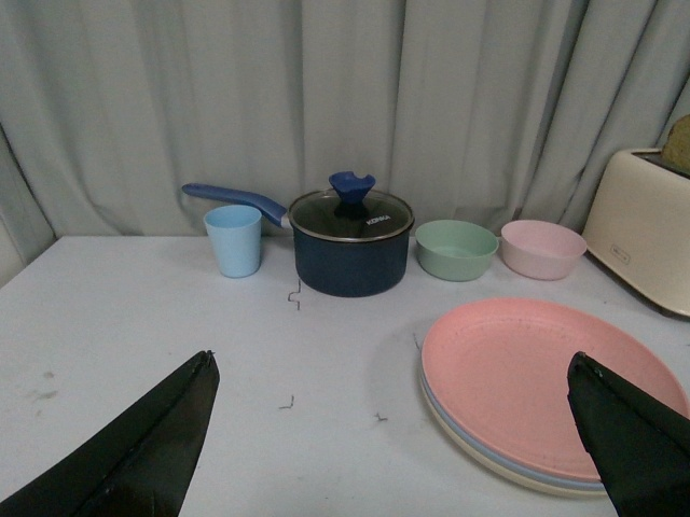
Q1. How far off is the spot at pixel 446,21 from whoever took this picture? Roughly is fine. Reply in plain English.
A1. Along the camera's viewing axis, the spot at pixel 446,21 is 52 cm out.

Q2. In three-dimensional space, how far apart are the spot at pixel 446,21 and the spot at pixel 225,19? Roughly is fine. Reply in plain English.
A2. The spot at pixel 446,21 and the spot at pixel 225,19 sit about 27 cm from each other.

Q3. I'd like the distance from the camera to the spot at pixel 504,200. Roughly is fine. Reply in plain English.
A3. The spot at pixel 504,200 appears at a camera distance of 68 cm.

